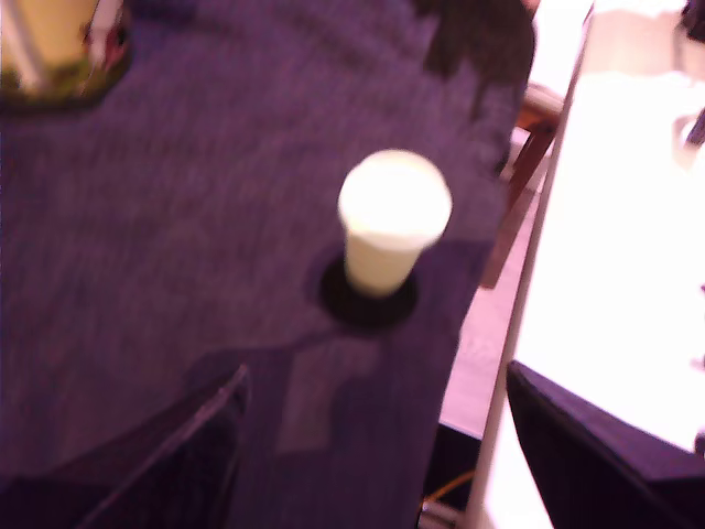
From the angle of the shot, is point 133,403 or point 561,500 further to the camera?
point 133,403

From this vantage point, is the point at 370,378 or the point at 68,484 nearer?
the point at 68,484

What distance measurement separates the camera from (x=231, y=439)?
116mm

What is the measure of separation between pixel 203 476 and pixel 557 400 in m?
0.074

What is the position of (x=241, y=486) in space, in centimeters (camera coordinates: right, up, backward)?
(-3.2, -6.2, -14.2)

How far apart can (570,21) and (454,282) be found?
0.801ft

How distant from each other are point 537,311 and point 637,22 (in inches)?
9.70

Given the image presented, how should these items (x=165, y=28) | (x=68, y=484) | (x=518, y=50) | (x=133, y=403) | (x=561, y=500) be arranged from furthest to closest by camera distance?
(x=518, y=50)
(x=165, y=28)
(x=133, y=403)
(x=561, y=500)
(x=68, y=484)

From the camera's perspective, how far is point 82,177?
197mm

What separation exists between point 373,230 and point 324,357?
0.047 meters

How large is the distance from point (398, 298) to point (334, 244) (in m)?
0.033

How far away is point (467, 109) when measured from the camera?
0.255m

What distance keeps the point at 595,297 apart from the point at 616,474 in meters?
0.122

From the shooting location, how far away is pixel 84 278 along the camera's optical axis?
0.566 ft

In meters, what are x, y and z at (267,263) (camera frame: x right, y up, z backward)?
(-0.033, 0.002, -0.186)

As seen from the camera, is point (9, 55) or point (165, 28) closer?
point (9, 55)

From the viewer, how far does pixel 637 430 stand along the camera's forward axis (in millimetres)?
89

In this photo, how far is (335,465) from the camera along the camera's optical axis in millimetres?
149

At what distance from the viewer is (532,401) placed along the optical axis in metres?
0.109

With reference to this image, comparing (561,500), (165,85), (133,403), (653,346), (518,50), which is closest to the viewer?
(561,500)

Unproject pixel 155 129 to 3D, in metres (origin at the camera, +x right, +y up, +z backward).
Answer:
(-0.087, 0.061, -0.218)

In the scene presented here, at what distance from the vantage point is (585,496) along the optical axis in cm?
9.0

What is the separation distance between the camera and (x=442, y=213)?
158mm
